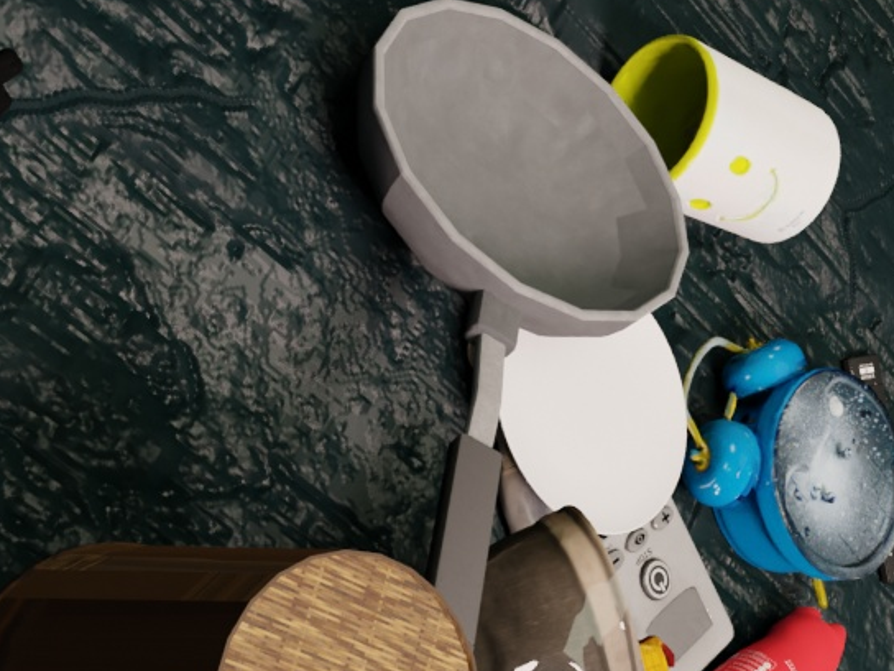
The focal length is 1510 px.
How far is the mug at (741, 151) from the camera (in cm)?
80.2
